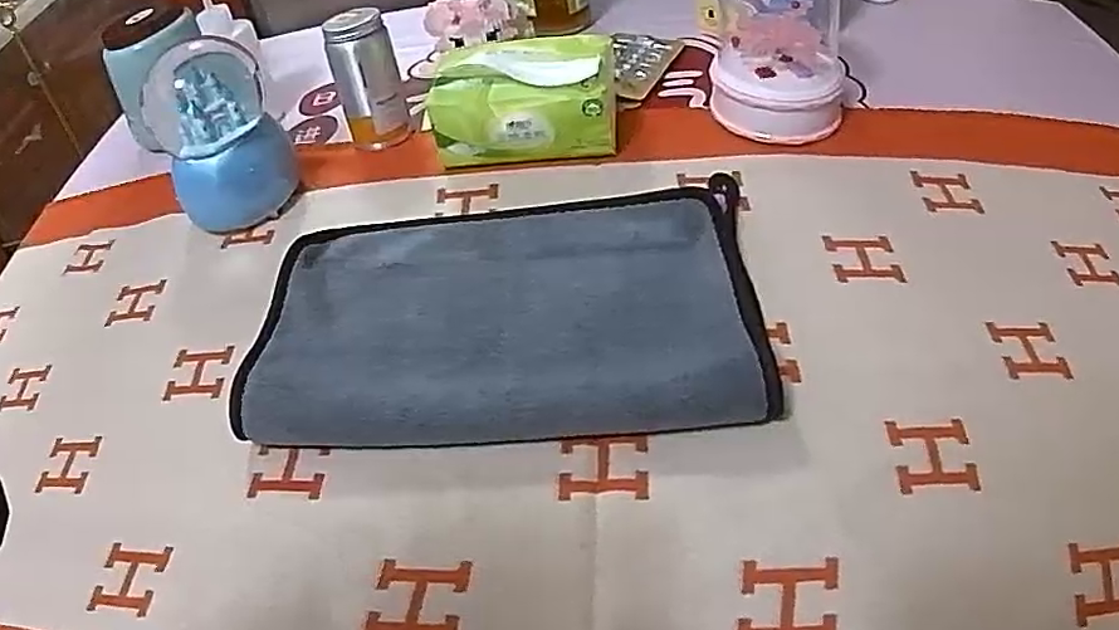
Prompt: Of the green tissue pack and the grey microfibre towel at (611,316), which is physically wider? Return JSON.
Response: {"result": "grey microfibre towel"}

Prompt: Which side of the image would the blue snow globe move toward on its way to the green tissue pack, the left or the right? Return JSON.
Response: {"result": "right"}

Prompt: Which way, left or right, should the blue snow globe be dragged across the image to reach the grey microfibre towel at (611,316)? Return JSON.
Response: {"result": "right"}

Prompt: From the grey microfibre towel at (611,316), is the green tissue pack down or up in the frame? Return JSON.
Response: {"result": "up"}

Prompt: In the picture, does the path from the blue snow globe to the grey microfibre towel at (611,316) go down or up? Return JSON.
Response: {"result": "down"}

